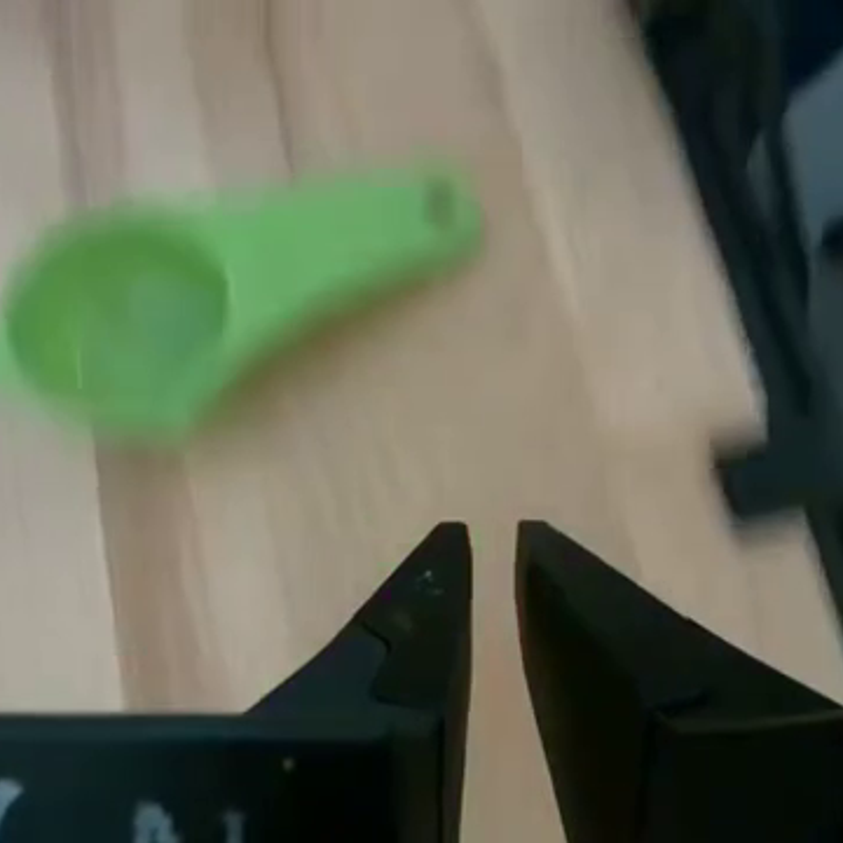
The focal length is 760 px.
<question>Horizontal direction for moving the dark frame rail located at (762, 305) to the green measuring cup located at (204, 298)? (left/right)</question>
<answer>Left</answer>
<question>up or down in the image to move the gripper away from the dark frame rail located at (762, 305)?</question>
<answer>Down</answer>
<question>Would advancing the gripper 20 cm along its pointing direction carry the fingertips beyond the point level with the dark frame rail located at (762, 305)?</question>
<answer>Yep</answer>
